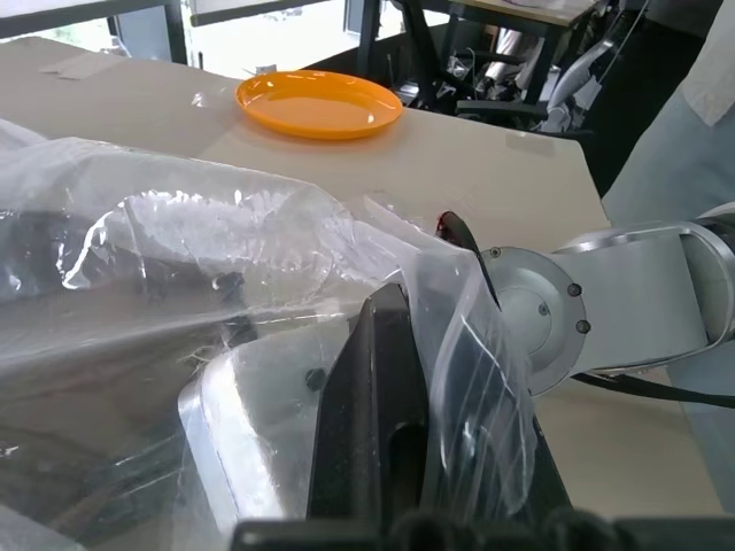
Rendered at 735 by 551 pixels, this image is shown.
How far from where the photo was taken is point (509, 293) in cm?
16.5

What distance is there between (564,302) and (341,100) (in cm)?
49.3

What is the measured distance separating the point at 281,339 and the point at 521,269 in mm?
100

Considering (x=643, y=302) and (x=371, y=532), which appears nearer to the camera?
(x=371, y=532)

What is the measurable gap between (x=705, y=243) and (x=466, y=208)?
0.240m

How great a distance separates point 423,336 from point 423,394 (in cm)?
1.1

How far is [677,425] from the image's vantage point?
9.45 inches

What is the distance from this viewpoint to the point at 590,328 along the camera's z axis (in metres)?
0.164

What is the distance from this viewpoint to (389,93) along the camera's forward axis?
0.576m

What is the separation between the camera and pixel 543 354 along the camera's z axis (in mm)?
160

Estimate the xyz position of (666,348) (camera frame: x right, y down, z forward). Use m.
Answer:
(0.117, 0.028, 0.176)

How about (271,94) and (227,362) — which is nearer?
(227,362)

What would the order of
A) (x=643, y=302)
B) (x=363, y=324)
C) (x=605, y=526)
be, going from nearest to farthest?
(x=605, y=526) < (x=363, y=324) < (x=643, y=302)

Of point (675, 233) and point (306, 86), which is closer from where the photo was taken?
point (675, 233)

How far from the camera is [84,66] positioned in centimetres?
57.6

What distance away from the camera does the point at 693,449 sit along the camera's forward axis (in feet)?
0.759

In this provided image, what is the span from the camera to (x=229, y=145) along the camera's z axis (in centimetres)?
45.0

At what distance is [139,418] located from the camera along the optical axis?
0.162m

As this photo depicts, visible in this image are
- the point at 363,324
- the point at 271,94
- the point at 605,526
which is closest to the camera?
the point at 605,526

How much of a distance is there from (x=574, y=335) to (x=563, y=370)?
0.51 inches

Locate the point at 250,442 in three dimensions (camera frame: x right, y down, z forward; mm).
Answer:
(-25, 35, 95)

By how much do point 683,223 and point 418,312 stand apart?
0.158m

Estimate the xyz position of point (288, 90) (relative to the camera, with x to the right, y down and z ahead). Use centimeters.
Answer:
(-10.2, -23.8, 56.9)
